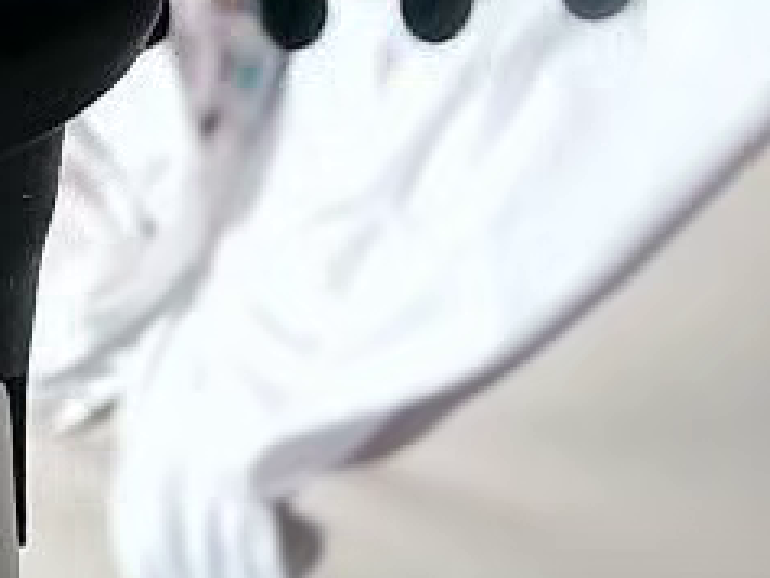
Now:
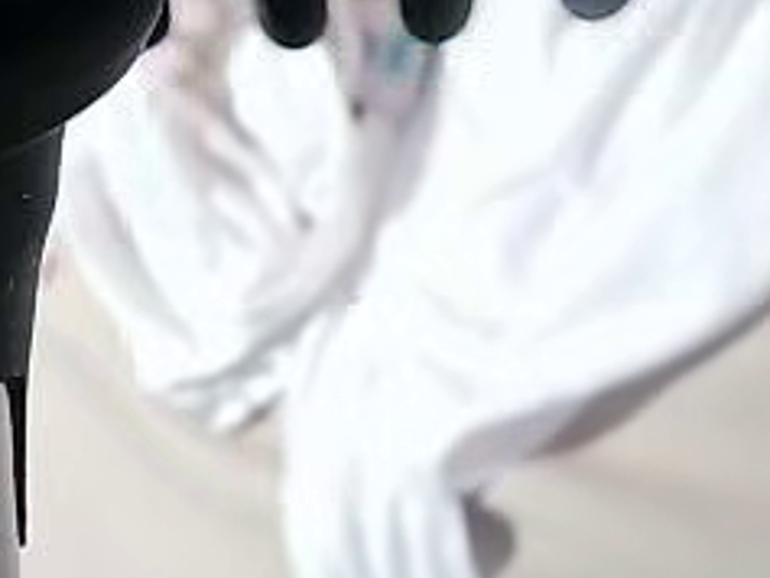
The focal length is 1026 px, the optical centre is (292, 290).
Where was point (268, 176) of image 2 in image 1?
[115, 184]
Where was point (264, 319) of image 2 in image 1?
[107, 322]
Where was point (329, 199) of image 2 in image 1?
[172, 208]
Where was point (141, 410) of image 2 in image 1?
out of view
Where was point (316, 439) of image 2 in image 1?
[147, 442]
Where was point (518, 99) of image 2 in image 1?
[347, 127]
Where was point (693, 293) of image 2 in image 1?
[484, 323]
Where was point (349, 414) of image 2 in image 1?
[179, 418]
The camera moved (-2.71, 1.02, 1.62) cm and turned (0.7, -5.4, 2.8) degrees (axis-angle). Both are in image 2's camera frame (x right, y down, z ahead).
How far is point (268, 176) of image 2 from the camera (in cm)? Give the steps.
Match in image 1: (115, 184)
Lens distortion: small
Without the rotation = (115, 184) rotated by (-0.7, 5.4, -2.8) degrees = (209, 204)
Disparity in x = 209 − 268 = -59 px
Pixels from centre = 209 − 292 = -83 px
Depth = (focal length × move right − pixels from centre × move ahead) / disparity = (1026 × (-2.71) − (-83) × 1.62) / (-59) = (-2780.46 − (-134.46)) / (-59) = -2646 / (-59) = 44.8 cm
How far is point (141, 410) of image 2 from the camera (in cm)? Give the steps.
Match in image 1: out of view, so can't triangulate
Depth by eye ≈ 56.0 cm
